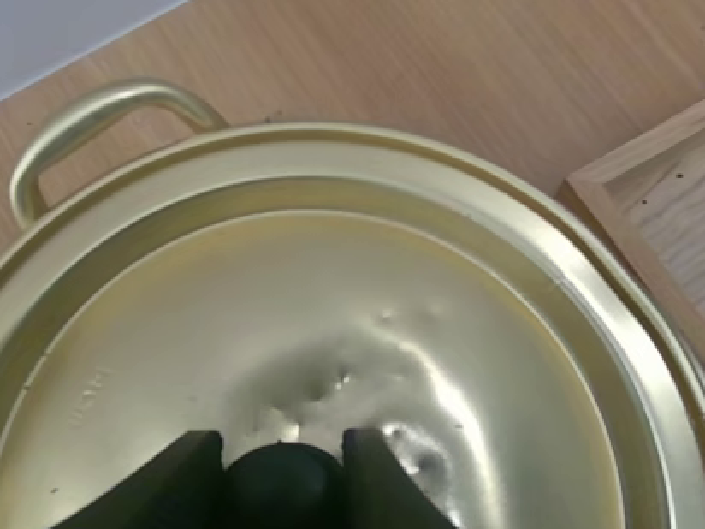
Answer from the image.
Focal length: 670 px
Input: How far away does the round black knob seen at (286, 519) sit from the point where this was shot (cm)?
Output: Roughly 11.1 centimetres.
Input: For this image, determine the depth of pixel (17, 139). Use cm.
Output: Roughly 25.5 centimetres.
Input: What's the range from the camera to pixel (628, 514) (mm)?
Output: Roughly 131 millimetres.
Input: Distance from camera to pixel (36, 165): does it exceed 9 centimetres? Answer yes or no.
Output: Yes.
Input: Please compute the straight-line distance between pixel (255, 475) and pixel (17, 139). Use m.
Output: Roughly 0.198 metres.
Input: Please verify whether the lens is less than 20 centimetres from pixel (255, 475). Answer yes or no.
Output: Yes.
